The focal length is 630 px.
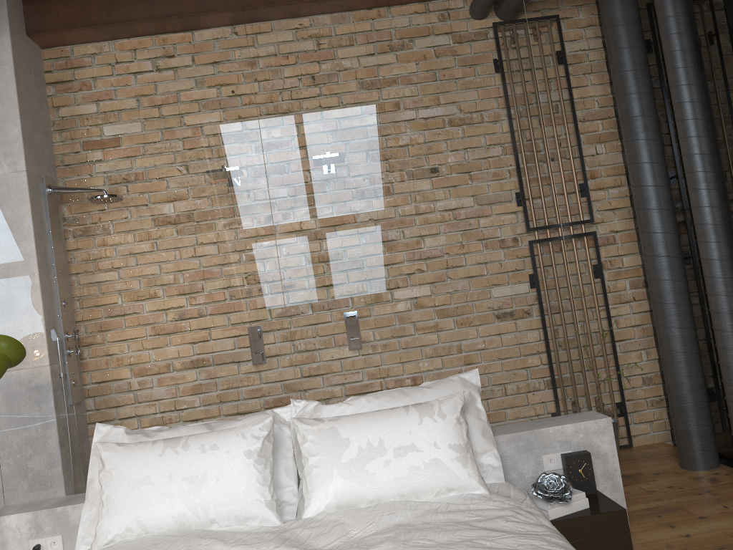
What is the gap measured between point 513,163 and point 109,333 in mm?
2127

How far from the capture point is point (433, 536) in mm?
1950

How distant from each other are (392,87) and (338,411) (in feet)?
5.25

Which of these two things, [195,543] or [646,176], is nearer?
[195,543]

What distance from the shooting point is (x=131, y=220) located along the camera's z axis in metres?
3.06

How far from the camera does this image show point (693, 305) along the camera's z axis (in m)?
3.70

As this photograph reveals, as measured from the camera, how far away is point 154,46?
3117mm

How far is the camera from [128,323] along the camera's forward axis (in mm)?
3024

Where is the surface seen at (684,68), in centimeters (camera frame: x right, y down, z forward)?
(156, -101, 311)

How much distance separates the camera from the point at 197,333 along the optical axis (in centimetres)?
304

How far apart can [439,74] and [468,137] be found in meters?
0.35

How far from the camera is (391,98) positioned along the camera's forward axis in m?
3.15

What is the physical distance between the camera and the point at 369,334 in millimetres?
3075

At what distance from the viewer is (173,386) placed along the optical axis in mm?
3015

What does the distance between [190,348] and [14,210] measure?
1.07 meters

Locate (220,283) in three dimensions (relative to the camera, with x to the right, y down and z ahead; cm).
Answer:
(-70, 4, 306)

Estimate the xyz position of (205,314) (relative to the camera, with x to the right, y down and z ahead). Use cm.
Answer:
(-77, 19, 304)

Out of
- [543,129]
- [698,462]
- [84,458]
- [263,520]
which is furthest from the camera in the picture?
[698,462]

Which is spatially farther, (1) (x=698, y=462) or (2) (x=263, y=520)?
(1) (x=698, y=462)

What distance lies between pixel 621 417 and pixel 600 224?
4.15 feet

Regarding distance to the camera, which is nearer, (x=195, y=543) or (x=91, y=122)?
(x=195, y=543)

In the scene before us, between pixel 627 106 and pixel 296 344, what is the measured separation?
2.31 metres

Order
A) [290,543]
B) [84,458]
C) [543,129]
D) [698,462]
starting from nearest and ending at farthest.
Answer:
1. [290,543]
2. [84,458]
3. [543,129]
4. [698,462]
